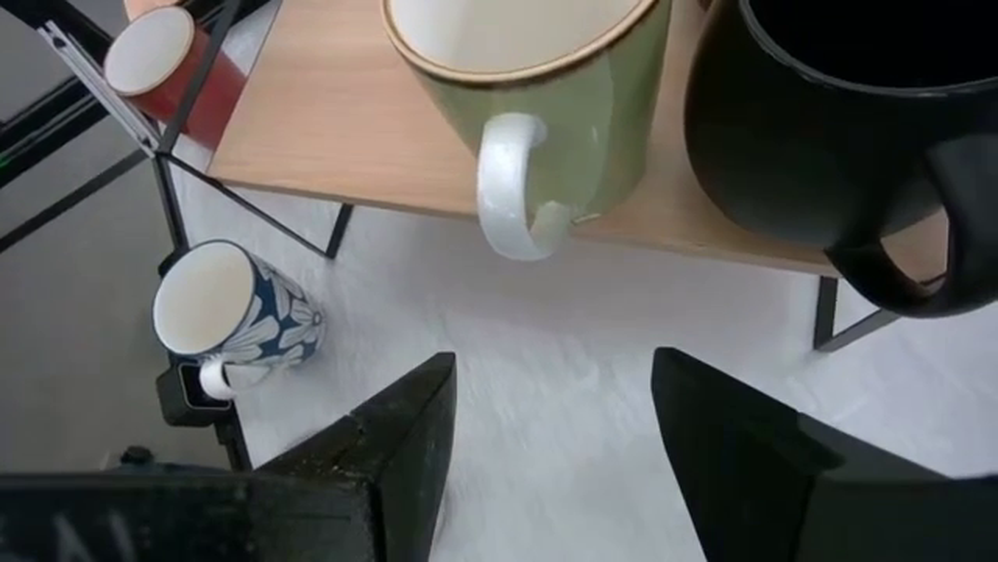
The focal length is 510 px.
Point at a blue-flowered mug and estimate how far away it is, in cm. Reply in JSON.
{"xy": [237, 317], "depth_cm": 33.3}
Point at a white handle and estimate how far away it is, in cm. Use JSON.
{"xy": [515, 133], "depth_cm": 15.2}
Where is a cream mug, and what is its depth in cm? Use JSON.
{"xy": [538, 69], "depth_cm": 13.7}
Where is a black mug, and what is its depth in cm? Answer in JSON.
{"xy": [844, 88], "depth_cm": 12.6}
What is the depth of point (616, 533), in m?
0.34
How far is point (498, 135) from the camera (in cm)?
15.2
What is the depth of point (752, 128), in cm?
15.6
